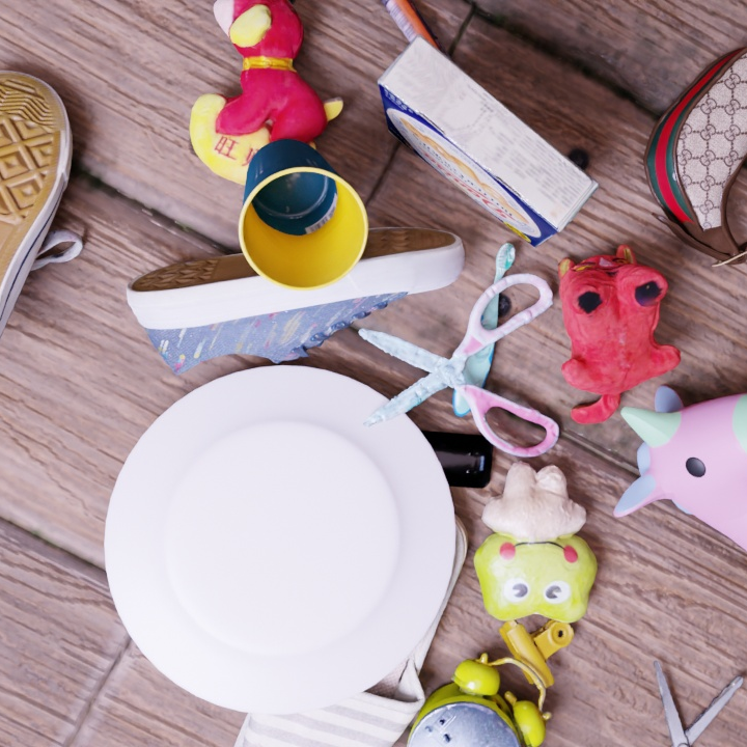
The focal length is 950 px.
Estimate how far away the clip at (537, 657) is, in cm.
71.2
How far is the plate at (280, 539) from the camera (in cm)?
66.3
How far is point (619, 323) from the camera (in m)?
0.66
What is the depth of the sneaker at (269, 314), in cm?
67.5
